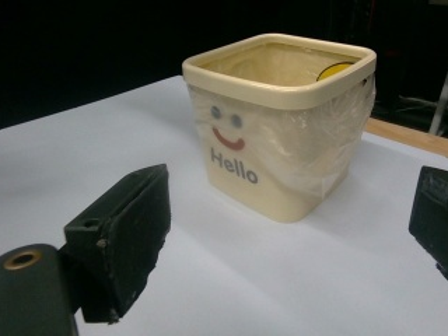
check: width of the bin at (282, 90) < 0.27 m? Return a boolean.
true
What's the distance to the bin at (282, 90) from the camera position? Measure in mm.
The depth is 236 mm.
